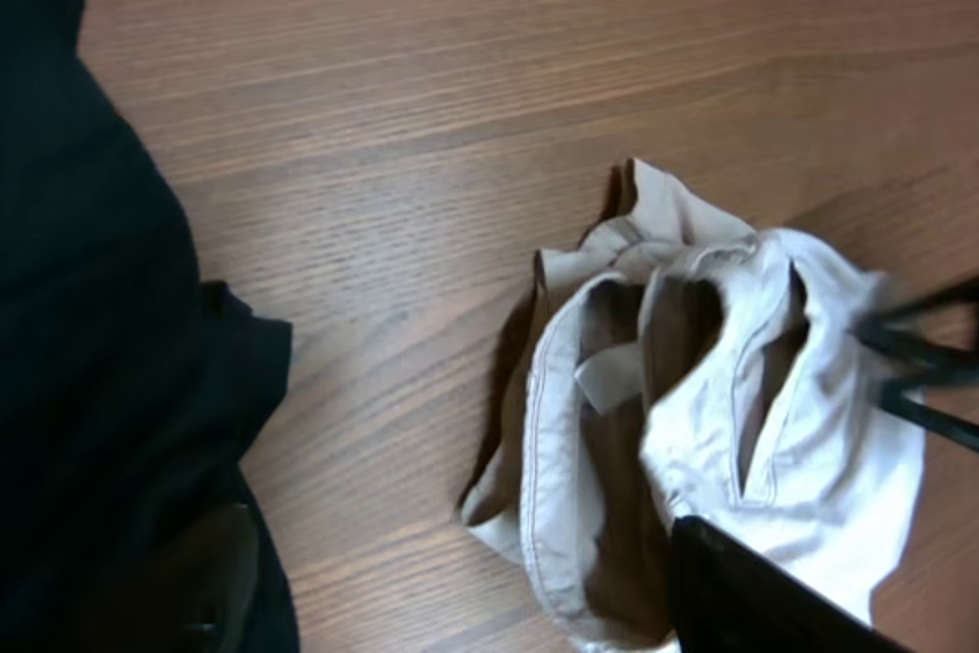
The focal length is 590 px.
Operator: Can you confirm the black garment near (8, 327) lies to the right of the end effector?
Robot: no
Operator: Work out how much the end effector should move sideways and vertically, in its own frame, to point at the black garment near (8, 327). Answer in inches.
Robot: 8.0 left / 1.7 down
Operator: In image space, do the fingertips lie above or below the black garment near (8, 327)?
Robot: below
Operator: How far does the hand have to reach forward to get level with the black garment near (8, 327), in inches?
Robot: 6.4
